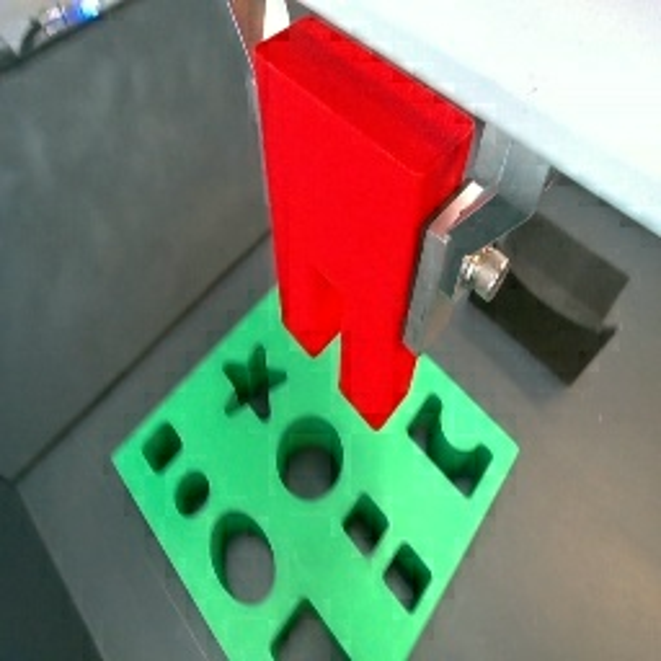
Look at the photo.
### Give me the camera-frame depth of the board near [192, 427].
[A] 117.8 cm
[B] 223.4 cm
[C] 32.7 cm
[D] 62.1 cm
C

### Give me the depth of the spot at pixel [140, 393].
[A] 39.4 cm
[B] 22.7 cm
A

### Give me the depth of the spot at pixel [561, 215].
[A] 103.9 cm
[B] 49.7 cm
B

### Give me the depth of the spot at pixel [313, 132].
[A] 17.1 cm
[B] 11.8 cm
B

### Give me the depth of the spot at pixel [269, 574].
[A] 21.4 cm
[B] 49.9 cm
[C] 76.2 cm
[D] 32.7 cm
D

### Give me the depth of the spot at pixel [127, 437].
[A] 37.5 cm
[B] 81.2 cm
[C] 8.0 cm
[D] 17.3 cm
A

